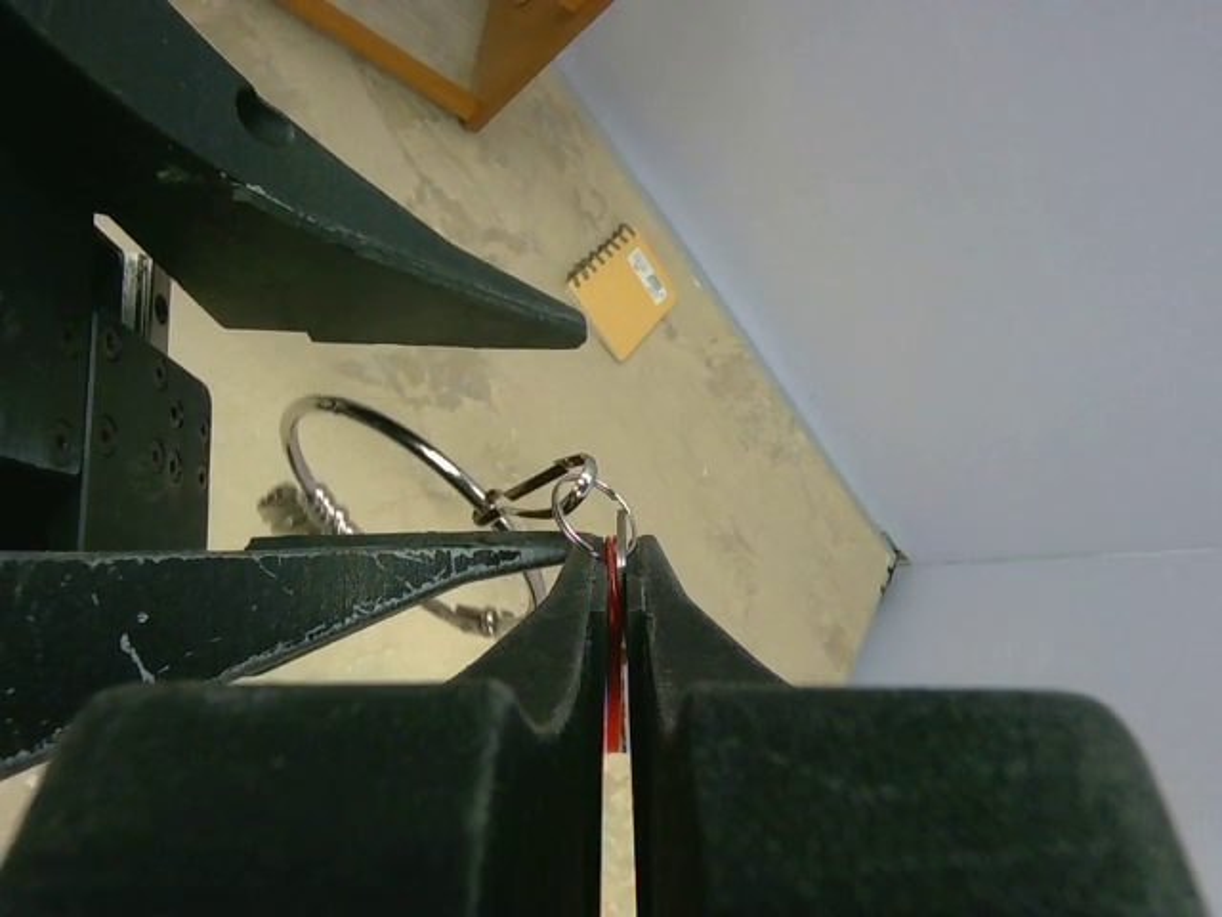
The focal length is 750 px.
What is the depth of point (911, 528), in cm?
88.2
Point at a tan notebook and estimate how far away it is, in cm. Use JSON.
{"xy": [621, 287], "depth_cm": 64.9}
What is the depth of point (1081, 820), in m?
0.030
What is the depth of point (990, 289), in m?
0.635
